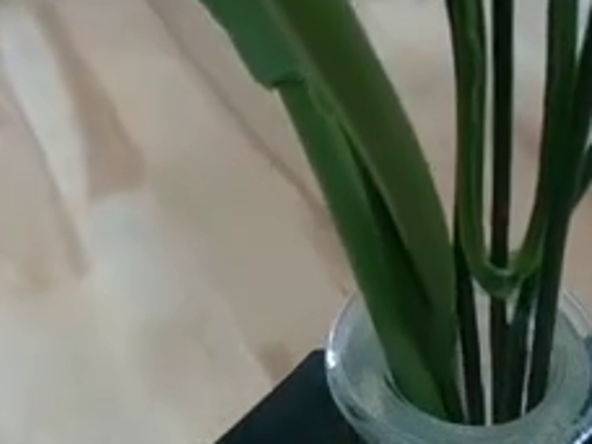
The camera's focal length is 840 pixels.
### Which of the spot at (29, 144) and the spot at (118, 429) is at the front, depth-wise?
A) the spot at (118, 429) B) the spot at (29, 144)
A

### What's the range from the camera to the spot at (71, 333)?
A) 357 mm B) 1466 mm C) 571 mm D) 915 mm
A

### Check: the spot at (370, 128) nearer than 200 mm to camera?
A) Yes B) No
A

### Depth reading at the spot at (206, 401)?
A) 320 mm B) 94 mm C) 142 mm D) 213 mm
A

